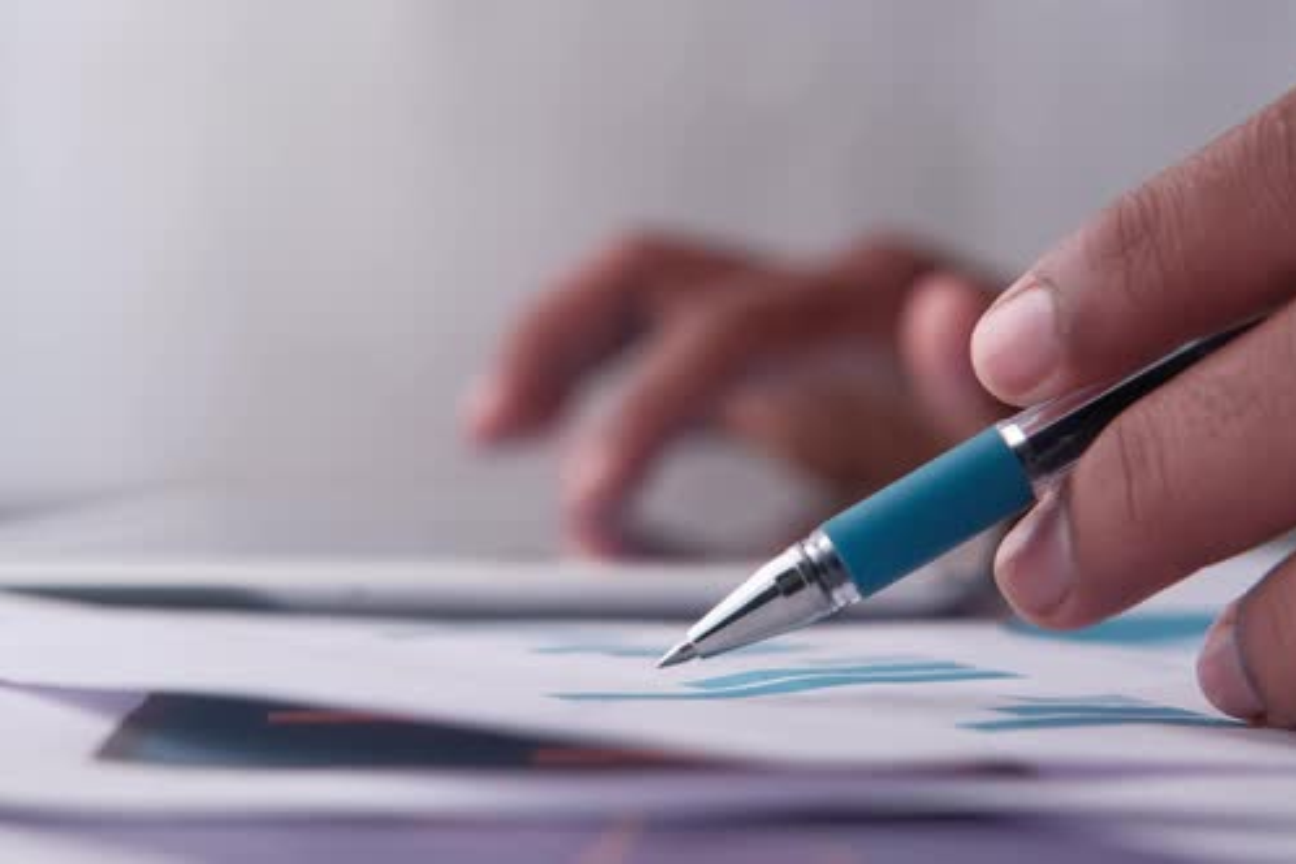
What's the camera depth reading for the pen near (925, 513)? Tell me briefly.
The depth is 26.8cm.

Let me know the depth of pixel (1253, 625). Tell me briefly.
The depth is 27.5cm.

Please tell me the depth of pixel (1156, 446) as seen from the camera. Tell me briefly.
Around 27.5cm.

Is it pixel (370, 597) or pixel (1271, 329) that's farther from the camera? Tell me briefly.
Pixel (370, 597) lies farther out.

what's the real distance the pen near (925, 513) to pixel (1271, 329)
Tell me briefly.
I'd say 5.2cm.

